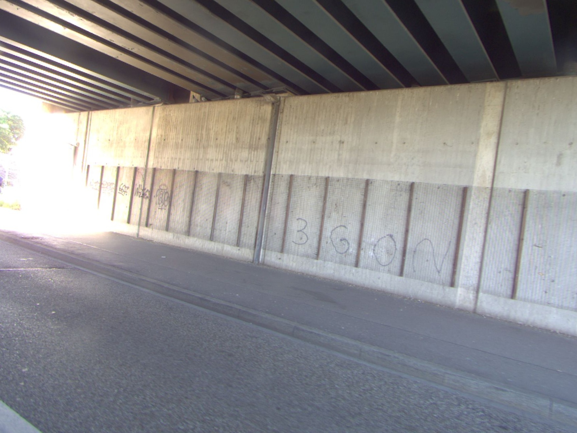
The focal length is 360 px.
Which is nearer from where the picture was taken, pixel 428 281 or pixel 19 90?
pixel 428 281

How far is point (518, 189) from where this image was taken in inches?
262

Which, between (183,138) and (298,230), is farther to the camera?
(183,138)

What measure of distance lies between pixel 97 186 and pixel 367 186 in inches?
445

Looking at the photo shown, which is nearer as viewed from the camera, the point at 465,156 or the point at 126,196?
the point at 465,156

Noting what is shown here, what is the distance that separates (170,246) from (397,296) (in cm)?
738

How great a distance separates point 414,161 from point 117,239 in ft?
31.4

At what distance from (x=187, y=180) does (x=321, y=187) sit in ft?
16.1

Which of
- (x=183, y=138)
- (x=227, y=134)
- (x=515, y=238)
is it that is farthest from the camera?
(x=183, y=138)

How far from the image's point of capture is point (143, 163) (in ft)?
42.7

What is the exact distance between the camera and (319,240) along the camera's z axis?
29.2 ft

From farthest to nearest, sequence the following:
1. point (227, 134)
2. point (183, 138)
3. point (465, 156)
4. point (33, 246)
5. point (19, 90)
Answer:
point (19, 90)
point (183, 138)
point (227, 134)
point (33, 246)
point (465, 156)

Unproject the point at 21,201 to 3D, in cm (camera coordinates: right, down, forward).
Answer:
(-1319, -69, 1812)

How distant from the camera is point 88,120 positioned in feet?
50.2

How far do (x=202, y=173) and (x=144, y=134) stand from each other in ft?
11.3

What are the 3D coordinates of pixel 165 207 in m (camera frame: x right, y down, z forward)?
(-4.13, -0.30, 12.15)

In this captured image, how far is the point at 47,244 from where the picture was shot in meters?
9.39

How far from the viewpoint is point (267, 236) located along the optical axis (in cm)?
976

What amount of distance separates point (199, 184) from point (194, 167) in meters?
0.62

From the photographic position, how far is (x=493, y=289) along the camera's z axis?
673cm

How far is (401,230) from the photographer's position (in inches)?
307

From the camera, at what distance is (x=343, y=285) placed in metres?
8.20

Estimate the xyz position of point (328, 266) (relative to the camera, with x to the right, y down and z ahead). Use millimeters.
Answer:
(996, 1169, 8679)
